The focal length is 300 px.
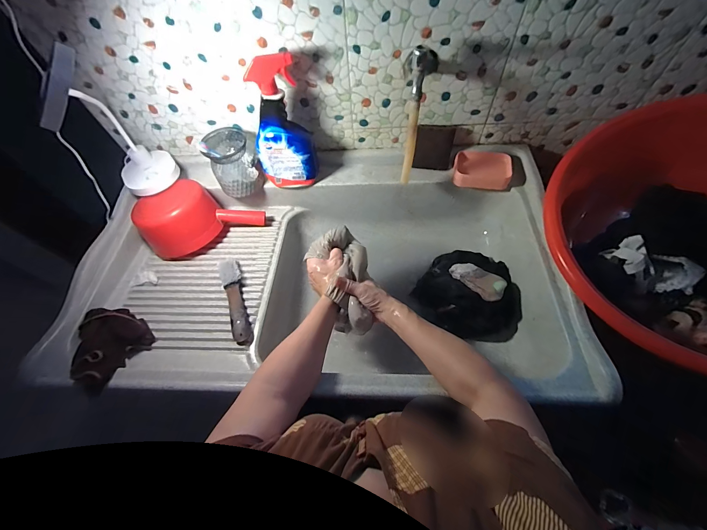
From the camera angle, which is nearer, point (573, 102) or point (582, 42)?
point (582, 42)

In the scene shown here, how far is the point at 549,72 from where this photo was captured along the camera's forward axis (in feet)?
1.906

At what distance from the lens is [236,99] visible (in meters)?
0.655

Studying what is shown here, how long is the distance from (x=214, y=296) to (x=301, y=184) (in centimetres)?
32.8

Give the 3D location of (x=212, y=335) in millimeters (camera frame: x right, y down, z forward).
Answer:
(-281, 141, 599)

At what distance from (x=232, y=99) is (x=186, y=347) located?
1.738 feet

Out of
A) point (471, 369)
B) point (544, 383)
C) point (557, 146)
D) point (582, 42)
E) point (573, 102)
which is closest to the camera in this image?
point (471, 369)

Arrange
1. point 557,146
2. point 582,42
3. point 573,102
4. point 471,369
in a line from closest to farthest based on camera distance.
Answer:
point 471,369 < point 582,42 < point 573,102 < point 557,146

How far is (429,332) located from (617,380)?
27.4 cm

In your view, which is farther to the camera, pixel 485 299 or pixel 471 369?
pixel 485 299

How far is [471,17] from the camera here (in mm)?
510

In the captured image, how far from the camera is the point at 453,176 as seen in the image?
708mm

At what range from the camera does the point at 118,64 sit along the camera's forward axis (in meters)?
0.603

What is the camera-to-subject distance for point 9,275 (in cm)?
173.0

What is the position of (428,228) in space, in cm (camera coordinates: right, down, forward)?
(20.1, -9.8, 81.1)

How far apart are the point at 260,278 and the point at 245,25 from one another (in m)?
0.478

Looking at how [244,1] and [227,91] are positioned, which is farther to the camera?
[227,91]

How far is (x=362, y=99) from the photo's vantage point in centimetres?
64.4

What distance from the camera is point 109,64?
60.4 cm

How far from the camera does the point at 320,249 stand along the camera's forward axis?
23.89 inches

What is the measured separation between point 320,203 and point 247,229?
0.200m

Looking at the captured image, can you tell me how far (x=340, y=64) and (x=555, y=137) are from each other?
519 millimetres

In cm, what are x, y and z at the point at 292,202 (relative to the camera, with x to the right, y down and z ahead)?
(-16.2, -16.7, 80.7)
